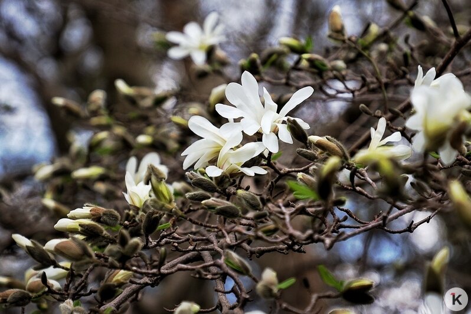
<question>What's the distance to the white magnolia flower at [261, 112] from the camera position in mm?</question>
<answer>595mm</answer>
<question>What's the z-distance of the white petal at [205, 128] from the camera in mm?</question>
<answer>592mm</answer>
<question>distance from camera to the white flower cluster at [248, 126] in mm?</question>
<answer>576mm</answer>
